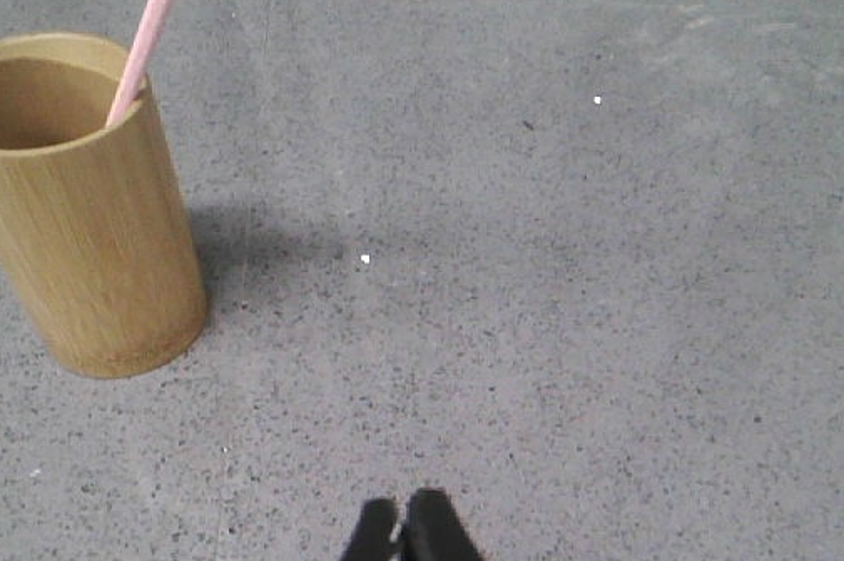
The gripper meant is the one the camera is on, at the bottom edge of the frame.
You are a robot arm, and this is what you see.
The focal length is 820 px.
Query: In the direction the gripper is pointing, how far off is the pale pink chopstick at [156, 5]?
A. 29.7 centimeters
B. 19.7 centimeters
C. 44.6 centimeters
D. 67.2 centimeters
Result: B. 19.7 centimeters
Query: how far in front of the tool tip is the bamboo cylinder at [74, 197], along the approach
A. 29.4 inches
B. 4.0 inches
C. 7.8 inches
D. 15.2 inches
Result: C. 7.8 inches
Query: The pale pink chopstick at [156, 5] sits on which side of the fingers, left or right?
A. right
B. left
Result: B. left
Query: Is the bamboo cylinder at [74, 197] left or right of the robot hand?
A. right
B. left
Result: B. left
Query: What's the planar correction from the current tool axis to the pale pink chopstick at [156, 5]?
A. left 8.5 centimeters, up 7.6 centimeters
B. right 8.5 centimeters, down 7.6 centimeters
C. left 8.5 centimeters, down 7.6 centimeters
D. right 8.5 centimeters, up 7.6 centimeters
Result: A. left 8.5 centimeters, up 7.6 centimeters
